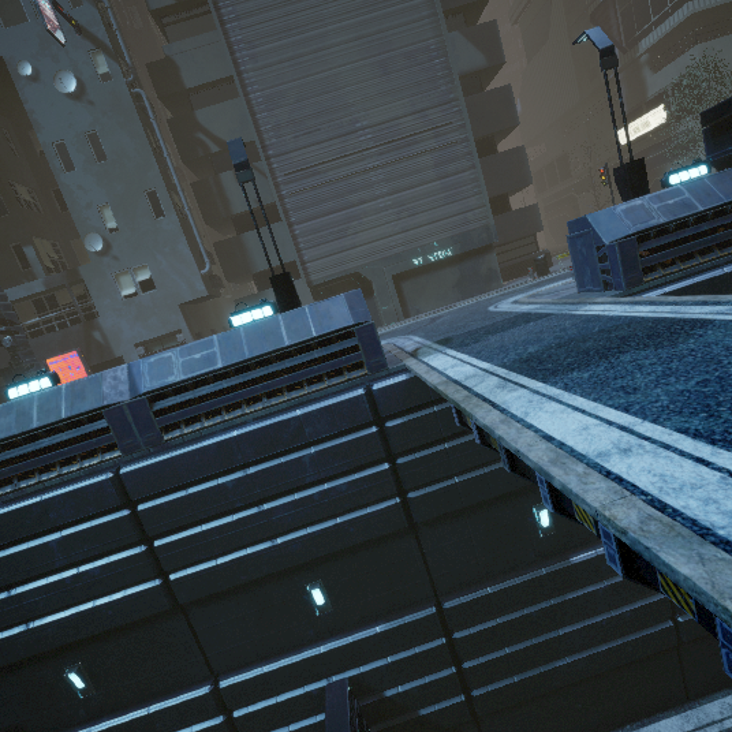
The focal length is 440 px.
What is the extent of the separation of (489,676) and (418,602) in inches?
114

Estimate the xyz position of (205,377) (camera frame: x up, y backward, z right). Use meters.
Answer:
(-0.29, -10.12, -3.70)

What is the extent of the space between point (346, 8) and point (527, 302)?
1516 cm

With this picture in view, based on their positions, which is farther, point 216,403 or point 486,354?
point 216,403

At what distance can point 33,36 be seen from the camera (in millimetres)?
19445

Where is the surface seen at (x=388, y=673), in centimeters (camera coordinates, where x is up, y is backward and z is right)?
(-798, -1100, 59)

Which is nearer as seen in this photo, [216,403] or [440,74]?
[216,403]

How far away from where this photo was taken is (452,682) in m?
11.2

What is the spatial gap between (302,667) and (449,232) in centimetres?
1782

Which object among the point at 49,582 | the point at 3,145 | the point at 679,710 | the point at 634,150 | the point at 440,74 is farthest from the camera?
the point at 634,150

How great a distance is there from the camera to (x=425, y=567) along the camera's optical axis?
36.5 ft

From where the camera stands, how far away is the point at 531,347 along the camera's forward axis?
8.00 m

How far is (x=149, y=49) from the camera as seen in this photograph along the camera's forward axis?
30.6 meters

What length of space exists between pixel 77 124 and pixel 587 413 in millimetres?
24452

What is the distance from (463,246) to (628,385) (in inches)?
669

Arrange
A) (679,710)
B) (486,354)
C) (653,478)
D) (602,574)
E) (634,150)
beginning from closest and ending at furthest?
(653,478), (486,354), (602,574), (679,710), (634,150)

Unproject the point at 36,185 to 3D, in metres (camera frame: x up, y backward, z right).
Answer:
(9.73, -24.14, -17.82)

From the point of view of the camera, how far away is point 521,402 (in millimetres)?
5442

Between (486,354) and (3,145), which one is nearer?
(486,354)

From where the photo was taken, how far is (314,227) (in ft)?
65.8

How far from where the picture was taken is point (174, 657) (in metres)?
10.7

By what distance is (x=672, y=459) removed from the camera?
3243mm

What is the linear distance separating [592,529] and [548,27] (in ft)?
174
